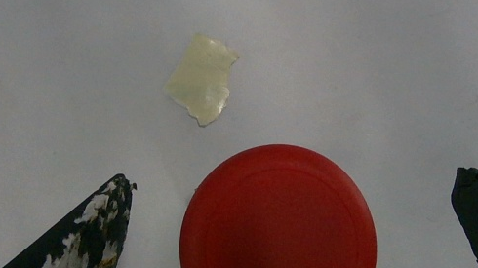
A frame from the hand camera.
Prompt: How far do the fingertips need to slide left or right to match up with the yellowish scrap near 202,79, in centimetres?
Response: Left: 3.1 cm

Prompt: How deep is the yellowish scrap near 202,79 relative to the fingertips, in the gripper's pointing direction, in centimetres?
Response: Approximately 6.0 cm

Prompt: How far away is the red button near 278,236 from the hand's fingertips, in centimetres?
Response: Approximately 2.8 cm

